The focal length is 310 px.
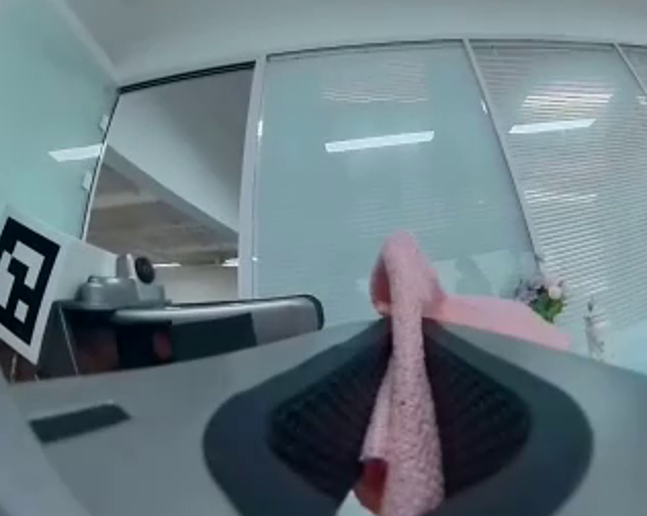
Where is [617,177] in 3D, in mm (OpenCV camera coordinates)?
(1338, -293, 982)

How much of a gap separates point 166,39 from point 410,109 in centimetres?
155.6

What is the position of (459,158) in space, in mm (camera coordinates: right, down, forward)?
(561, -400, 1148)

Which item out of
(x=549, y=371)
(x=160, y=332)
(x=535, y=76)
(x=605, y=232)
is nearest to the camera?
(x=549, y=371)

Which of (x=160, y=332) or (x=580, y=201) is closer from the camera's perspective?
(x=160, y=332)

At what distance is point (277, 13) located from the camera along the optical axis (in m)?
1.465

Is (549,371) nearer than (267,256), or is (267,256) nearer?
(549,371)

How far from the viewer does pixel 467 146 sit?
114.8cm

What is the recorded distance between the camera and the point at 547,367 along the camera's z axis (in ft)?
0.217

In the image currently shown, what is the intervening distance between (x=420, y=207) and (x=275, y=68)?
3.356 feet

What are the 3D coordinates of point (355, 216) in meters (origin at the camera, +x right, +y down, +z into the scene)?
(0.119, -0.158, 1.185)

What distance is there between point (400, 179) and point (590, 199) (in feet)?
2.833

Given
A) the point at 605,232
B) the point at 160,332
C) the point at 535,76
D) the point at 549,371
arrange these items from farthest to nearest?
the point at 535,76 → the point at 605,232 → the point at 160,332 → the point at 549,371

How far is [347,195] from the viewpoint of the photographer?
1203 millimetres

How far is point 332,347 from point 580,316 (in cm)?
129.9

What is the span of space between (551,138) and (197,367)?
5.106 ft

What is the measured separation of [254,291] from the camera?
3.933ft

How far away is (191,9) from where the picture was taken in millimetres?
1591

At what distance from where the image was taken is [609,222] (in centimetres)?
96.9

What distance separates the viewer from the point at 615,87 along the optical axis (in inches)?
40.64

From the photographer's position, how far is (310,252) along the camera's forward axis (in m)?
1.189

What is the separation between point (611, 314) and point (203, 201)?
7.979 ft

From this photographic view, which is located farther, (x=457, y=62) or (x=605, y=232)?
(x=457, y=62)
